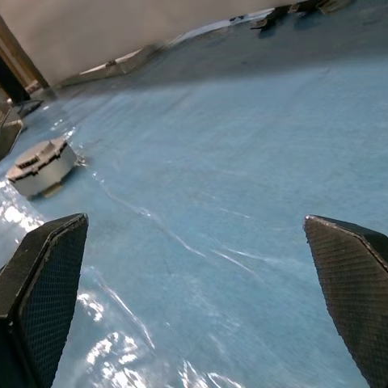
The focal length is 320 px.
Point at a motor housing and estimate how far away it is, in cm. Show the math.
Pixel: (42, 166)
Endpoints: (13, 186), (71, 148)
Apparent size = √((71 − 13)² + (186 − 148)²) = 69 px
Real size ≈ 8.5 cm
Distance from the camera = focal length × real size / apparent size = 320 × 8.5 / 69 = 39.4 cm
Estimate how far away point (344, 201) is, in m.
0.185
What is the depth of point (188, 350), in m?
0.160
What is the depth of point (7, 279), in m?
0.066
